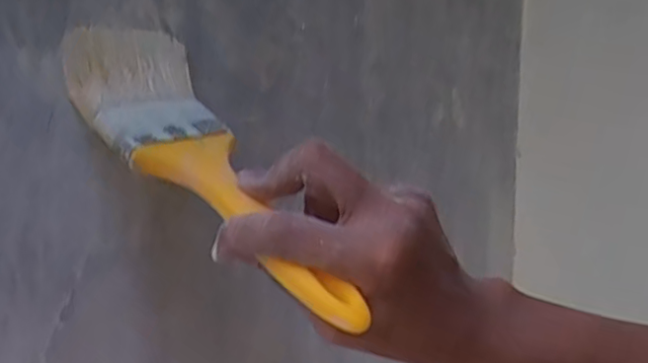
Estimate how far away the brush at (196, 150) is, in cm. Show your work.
Edge pixels: (117, 29), (344, 331)
Actual size across the view ≈ 18.1 cm
Size in pixels = √((344 − 117)² + (331 − 29)²) = 378 px
Focal length ≈ 610 px
Depth = focal length × actual size / size in pixels = 610 × 18.1 / 378 = 29.2 cm
